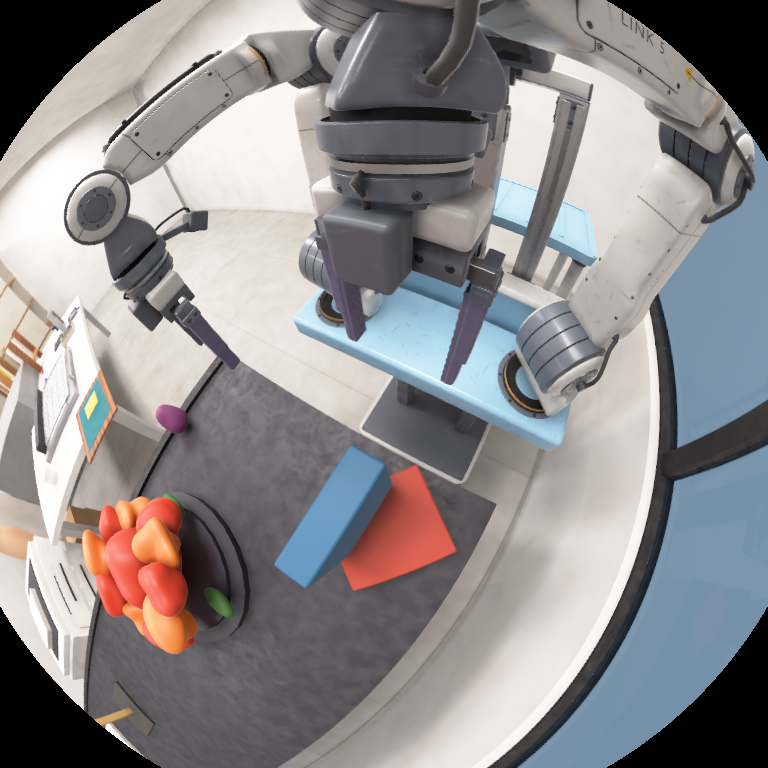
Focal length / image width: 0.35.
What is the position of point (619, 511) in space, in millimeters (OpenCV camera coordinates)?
(660, 357, 480)

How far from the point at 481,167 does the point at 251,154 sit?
137.33 inches

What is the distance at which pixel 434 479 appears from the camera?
0.559 m

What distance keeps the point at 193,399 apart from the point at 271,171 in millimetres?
3058

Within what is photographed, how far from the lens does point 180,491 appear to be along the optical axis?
0.561 m

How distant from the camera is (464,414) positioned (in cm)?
100.0

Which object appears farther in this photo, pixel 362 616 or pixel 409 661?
pixel 409 661

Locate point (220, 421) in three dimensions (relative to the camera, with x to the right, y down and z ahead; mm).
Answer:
(-461, 106, 653)

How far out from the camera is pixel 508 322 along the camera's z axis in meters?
0.449

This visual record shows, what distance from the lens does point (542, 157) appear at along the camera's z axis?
3.584ft

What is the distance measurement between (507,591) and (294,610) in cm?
87.1

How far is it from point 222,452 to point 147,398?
1893 millimetres

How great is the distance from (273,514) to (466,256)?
25.14 inches

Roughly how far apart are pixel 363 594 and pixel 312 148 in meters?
0.779

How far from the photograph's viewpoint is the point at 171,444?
2.054 ft

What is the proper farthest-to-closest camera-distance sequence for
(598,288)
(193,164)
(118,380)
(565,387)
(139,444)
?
(193,164) → (118,380) → (139,444) → (565,387) → (598,288)

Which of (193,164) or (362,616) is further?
(193,164)

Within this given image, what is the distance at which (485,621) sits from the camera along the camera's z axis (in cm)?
75.6

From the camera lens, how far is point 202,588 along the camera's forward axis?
40.8cm

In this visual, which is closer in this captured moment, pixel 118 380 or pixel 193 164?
pixel 118 380

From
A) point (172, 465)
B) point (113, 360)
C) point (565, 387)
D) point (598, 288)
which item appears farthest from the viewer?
point (113, 360)

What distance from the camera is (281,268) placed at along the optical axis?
7.096 ft

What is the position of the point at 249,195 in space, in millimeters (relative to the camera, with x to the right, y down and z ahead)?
(-1858, -2603, 2722)
